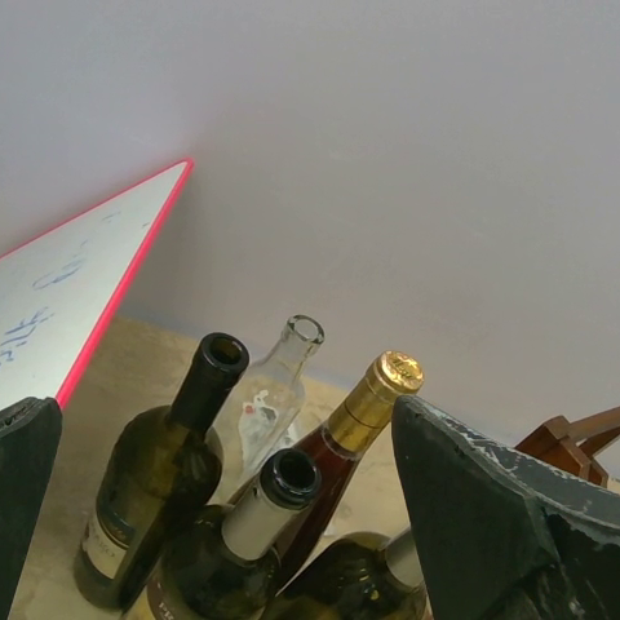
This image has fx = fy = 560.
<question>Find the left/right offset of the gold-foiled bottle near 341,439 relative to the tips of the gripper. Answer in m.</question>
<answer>0.061 metres right</answer>
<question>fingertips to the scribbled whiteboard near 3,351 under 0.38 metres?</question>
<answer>Yes</answer>
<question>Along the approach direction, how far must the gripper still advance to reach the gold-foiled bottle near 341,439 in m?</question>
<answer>0.086 metres</answer>
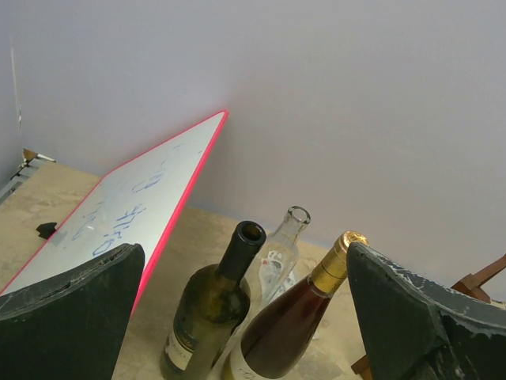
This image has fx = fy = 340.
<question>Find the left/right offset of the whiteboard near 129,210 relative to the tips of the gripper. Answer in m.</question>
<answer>0.156 metres left</answer>
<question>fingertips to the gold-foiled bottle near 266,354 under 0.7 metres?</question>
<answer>Yes</answer>
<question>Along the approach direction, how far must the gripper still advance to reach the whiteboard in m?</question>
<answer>0.187 metres</answer>
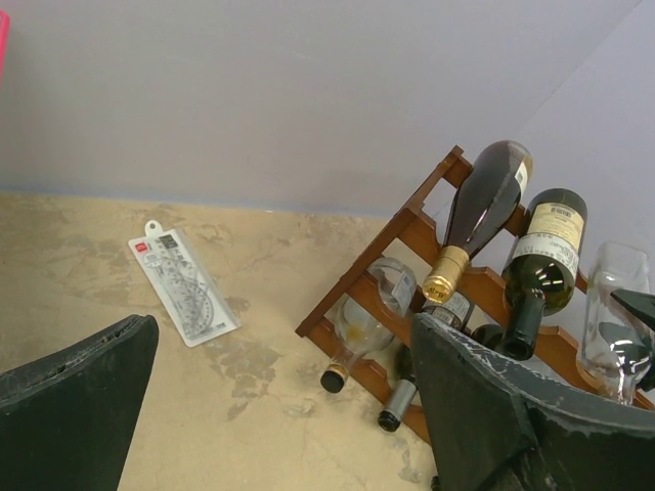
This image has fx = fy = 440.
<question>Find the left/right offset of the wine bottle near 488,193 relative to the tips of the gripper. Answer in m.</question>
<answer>0.219 metres right</answer>
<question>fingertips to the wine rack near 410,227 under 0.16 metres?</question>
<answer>No</answer>
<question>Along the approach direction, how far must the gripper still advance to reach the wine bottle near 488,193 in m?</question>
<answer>0.304 metres</answer>
